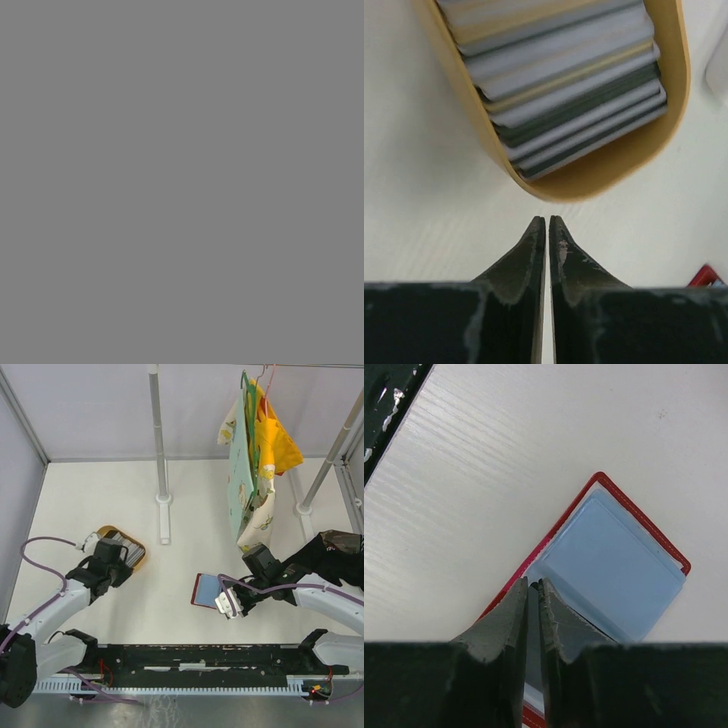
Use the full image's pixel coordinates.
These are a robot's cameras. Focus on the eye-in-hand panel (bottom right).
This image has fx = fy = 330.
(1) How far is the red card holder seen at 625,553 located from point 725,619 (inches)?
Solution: Straight line: 4.5 inches.
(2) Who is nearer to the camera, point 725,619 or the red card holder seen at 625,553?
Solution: That would be the red card holder seen at 625,553.
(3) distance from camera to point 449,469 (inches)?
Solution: 7.5 inches, roughly.
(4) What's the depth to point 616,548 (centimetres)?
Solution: It's about 21.8 centimetres away.
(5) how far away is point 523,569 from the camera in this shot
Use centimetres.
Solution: 20.6 centimetres or so.
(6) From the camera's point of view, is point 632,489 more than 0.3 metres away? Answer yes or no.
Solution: no
